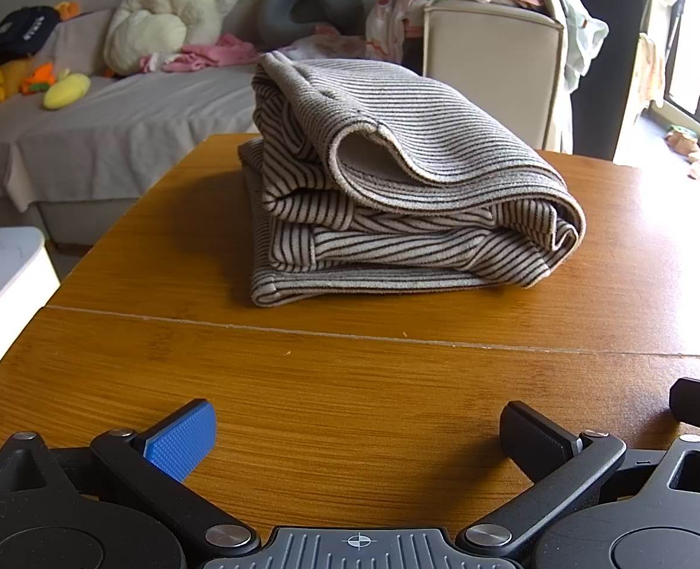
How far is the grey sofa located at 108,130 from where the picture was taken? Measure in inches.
around 33.7 inches
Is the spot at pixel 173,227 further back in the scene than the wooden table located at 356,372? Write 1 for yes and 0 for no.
1
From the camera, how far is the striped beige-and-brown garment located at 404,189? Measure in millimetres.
around 185 millimetres
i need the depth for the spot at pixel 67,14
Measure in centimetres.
around 134.9 centimetres
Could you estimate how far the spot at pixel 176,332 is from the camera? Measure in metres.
around 0.191 metres
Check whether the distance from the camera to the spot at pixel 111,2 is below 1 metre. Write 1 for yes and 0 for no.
0
